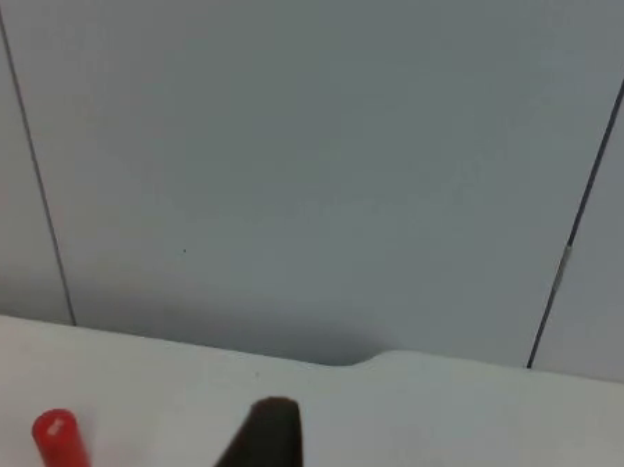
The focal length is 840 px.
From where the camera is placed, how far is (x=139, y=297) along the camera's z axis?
2.443 feet

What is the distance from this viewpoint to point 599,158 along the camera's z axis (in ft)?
1.82

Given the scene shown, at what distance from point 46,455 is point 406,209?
30.4 cm

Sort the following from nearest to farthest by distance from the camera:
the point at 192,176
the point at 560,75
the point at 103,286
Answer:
the point at 560,75 < the point at 192,176 < the point at 103,286

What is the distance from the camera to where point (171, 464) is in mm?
640

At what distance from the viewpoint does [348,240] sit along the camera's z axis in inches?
25.63

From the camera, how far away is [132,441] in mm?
655

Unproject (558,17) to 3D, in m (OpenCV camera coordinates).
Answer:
(0.143, -0.126, 0.489)

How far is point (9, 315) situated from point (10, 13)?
1.090ft

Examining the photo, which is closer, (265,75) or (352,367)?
(265,75)

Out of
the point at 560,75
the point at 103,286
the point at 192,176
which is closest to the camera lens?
the point at 560,75

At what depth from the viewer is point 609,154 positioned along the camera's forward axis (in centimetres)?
55.1

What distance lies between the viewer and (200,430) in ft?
2.18

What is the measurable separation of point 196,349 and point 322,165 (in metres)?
0.22

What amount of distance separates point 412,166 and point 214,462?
26.9 centimetres

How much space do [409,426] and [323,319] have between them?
0.12 meters

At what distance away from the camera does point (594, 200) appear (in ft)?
1.90

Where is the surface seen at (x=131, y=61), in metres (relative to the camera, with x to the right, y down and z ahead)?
(-0.120, -0.114, 0.567)

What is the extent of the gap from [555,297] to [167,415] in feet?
1.05

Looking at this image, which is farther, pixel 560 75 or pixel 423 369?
pixel 423 369

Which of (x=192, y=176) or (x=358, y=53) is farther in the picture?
(x=192, y=176)

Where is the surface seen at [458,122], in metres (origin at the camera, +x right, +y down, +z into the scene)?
(0.096, -0.073, 0.554)

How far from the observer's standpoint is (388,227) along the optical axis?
0.63 metres
